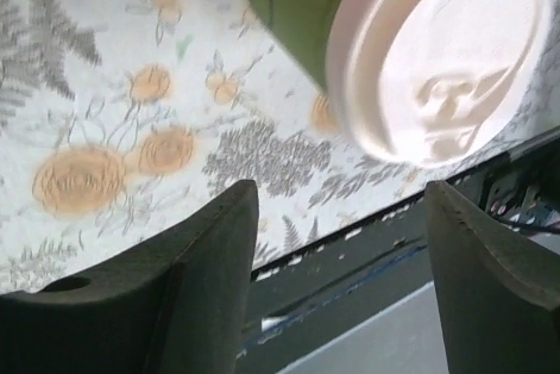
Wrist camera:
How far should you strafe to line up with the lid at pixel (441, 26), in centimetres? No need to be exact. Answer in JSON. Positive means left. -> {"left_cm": -3}
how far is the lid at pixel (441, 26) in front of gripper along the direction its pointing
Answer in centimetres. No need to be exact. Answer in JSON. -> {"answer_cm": 4}
